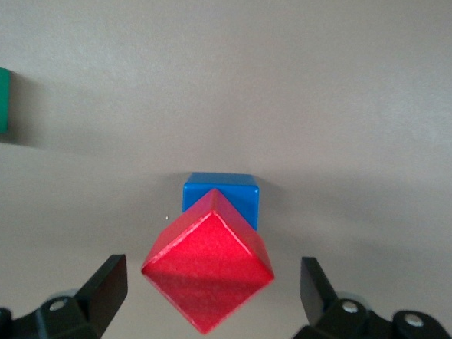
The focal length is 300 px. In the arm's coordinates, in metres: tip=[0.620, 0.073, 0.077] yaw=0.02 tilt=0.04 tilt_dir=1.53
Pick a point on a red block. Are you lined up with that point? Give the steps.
Red block: at (209, 268)
Spot straight below the gripper: (216, 264)
Error right in the image ≈ -0.004 m
Error up in the image ≈ 0.003 m
Image right, in the arm's axes = (cos(yaw), sin(yaw)) = (cos(0.02), sin(0.02)) = (1.000, 0.020)
Image up, in the arm's axes = (-sin(yaw), cos(yaw)) = (-0.020, 1.000)
Move = error right × image right + error up × image up = -0.004 × (1.000, 0.020) + 0.003 × (-0.020, 1.000) = (-0.004, 0.003) m
New position = tip + move = (0.620, 0.073) + (-0.004, 0.003) = (0.616, 0.076) m
Length of the move = √((-0.004)² + 0.003²) = 0.005 m
Lined up (within 0.02 m)? 0.005 < 0.02, so yes
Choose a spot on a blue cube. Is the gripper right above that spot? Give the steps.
Blue cube: at (221, 192)
Spot straight below the gripper: (216, 264)
Error right in the image ≈ 0.002 m
Error up in the image ≈ 0.034 m
Image right, in the arm's axes = (cos(yaw), sin(yaw)) = (cos(0.02), sin(0.02)) = (1.000, 0.020)
Image up, in the arm's axes = (-sin(yaw), cos(yaw)) = (-0.020, 1.000)
Move = error right × image right + error up × image up = 0.002 × (1.000, 0.020) + 0.034 × (-0.020, 1.000) = (0.001, 0.034) m
New position = tip + move = (0.620, 0.073) + (0.001, 0.034) = (0.621, 0.107) m
Length of the move = √(0.001² + 0.034²) = 0.034 m
Lined up (within 0.02 m)? 0.034 ≥ 0.02, so no
